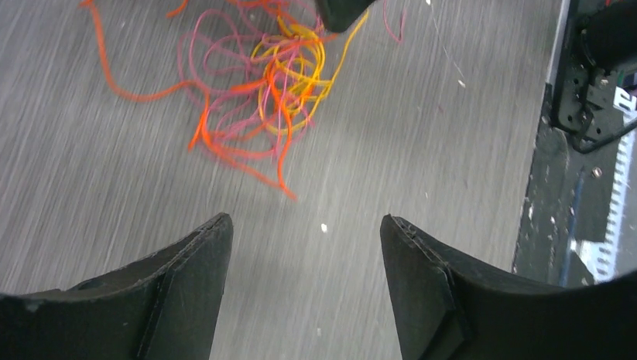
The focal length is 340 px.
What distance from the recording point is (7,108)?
212 millimetres

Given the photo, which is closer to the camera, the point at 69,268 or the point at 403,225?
the point at 403,225

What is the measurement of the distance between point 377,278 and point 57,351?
249mm

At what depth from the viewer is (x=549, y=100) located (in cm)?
34.0

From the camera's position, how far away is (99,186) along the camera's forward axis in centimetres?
22.4

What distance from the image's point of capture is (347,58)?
11.04 inches

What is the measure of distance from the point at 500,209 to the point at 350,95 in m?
0.179

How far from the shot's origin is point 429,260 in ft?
0.303

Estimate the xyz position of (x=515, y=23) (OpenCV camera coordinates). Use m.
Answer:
(0.199, -0.158, 0.334)

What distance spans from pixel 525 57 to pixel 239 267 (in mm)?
339

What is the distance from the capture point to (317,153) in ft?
0.879

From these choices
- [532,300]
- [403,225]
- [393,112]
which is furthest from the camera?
[393,112]

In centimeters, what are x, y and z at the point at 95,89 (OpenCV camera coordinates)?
(-15.2, -6.2, 22.7)

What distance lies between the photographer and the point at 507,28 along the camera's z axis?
331 millimetres

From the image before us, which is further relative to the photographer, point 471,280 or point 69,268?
point 69,268

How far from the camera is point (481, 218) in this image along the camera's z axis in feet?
1.012

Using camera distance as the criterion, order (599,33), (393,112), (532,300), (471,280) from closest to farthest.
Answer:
1. (532,300)
2. (471,280)
3. (393,112)
4. (599,33)

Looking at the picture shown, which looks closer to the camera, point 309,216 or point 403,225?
point 403,225

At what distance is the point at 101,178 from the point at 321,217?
0.158 meters

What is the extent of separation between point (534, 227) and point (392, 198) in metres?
0.158

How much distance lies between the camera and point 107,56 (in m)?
0.230

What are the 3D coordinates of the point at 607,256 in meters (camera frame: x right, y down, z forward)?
(0.303, 0.080, 0.346)

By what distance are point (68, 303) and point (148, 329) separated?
2.8 cm
